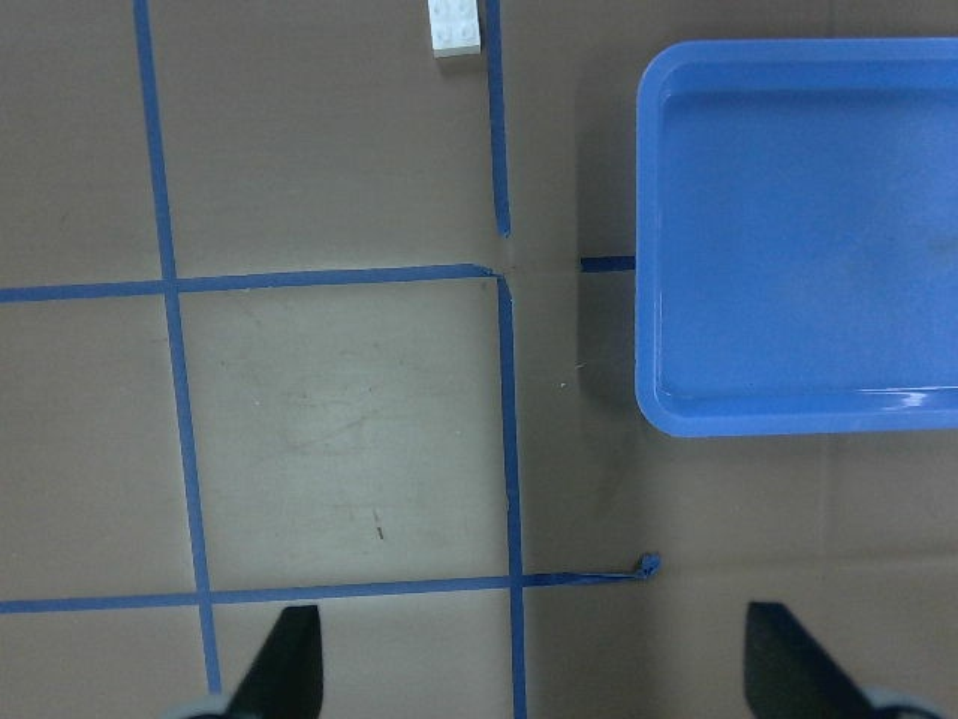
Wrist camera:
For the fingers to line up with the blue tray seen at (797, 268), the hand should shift 217 mm right.
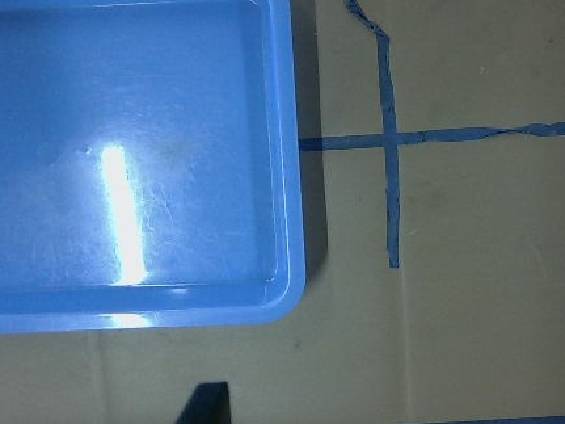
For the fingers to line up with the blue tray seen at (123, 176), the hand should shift 201 mm left.
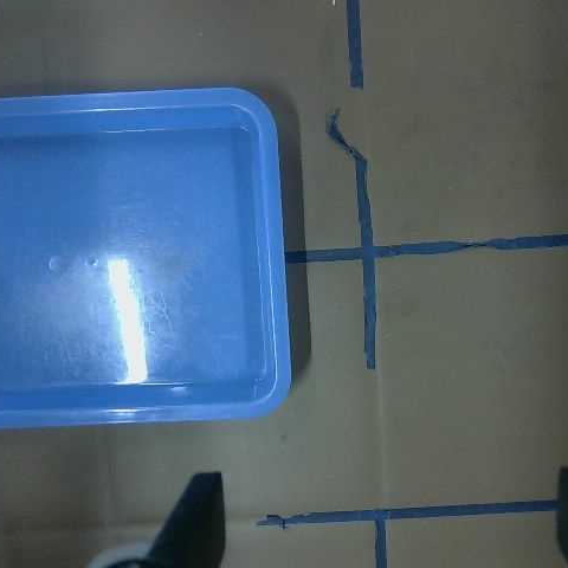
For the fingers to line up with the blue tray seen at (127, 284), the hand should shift 201 mm left.
